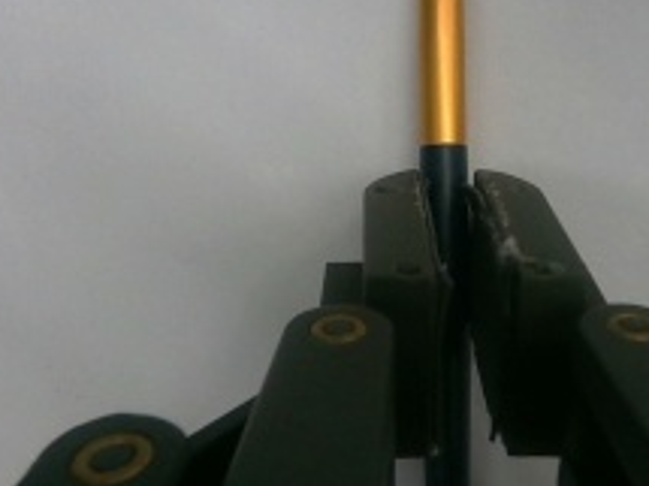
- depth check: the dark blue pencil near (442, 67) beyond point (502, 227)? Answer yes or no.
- yes
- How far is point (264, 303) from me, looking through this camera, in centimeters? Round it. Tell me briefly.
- In camera coordinates, point (264, 303) has a depth of 11 centimeters.
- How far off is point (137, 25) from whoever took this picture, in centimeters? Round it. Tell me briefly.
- Relative to the camera, point (137, 25) sits at a depth of 11 centimeters.
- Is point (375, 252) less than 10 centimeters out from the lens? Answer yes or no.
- yes
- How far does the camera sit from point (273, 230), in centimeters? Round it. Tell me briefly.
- Point (273, 230) lies at roughly 11 centimeters from the camera.
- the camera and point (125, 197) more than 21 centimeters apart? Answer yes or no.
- no
